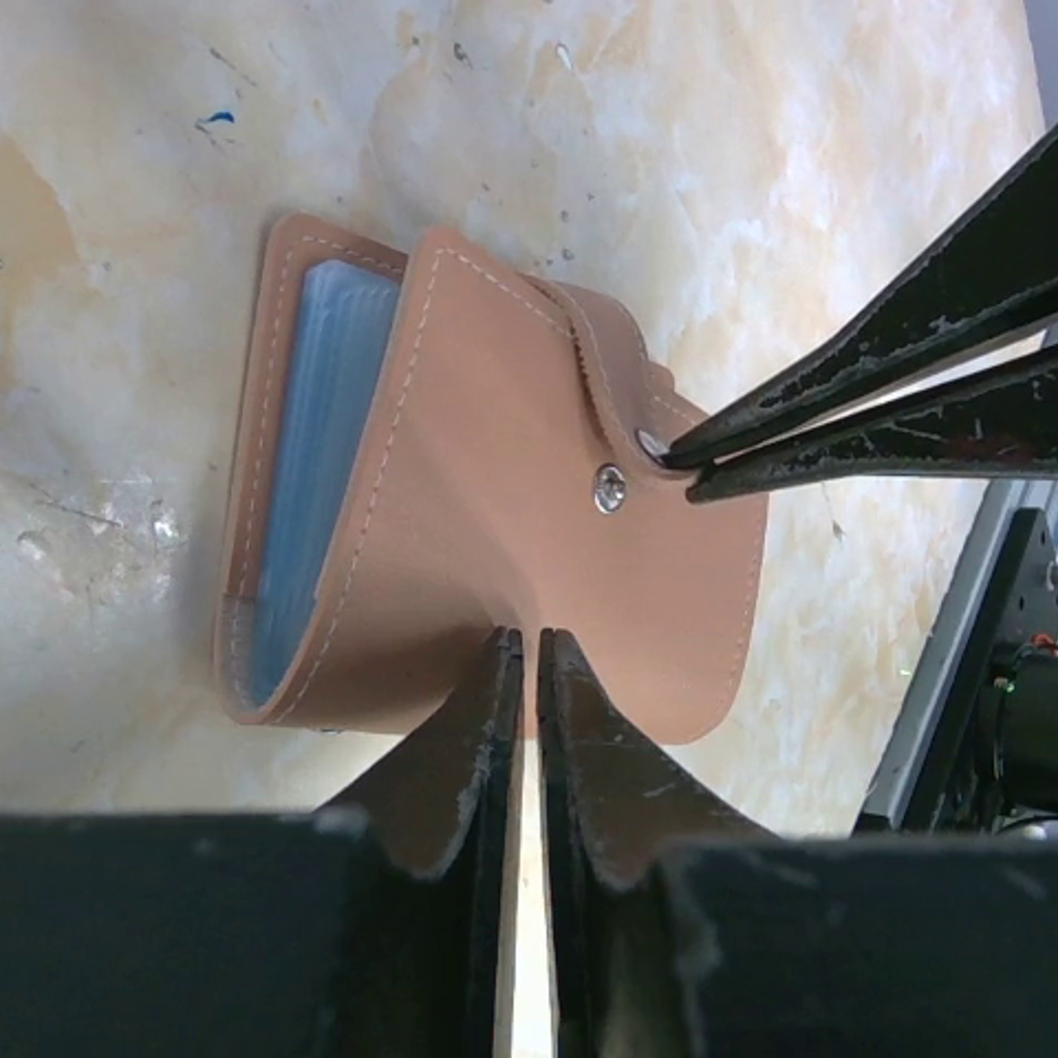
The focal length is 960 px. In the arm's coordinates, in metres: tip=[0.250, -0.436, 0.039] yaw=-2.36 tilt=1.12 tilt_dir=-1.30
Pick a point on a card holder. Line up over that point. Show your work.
Card holder: at (516, 523)
Going straight down, the gripper lands at: (419, 642)
Gap right in the picture ≈ 0.001 m
Gap up in the picture ≈ 0.021 m
Picture right, in the arm's axes = (cos(yaw), sin(yaw)) = (cos(-2.36), sin(-2.36)) = (-0.710, -0.704)
Picture up, in the arm's axes = (-sin(yaw), cos(yaw)) = (0.704, -0.710)
Move = gap right * picture right + gap up * picture up = 0.001 * (-0.710, -0.704) + 0.021 * (0.704, -0.710) = (0.014, -0.016) m
Goal = tip + move = (0.250, -0.436) + (0.014, -0.016) = (0.264, -0.452) m
Distance to move = sqrt(0.014^2 + (-0.016)^2) = 0.021 m
Lined up before the move (within 0.02 m)? 0.021 >= 0.02, so no
